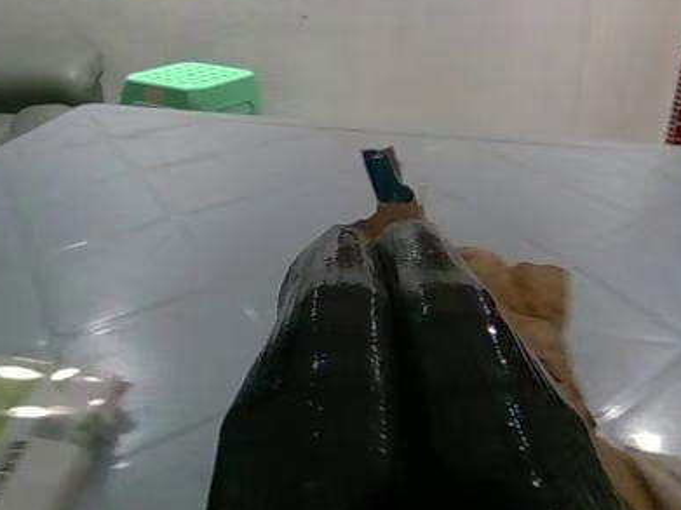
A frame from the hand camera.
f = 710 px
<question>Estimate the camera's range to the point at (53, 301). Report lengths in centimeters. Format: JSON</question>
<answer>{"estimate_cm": 41.0}</answer>
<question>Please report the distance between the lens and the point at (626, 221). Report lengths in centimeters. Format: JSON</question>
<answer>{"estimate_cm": 55.5}</answer>
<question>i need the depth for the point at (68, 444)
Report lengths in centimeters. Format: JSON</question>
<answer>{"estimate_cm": 28.0}</answer>
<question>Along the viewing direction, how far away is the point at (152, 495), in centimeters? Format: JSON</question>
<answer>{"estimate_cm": 28.3}</answer>
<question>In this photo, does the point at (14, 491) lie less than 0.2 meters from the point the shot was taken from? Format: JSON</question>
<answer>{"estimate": false}</answer>
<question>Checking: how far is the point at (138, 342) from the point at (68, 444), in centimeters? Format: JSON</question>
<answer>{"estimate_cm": 10.0}</answer>
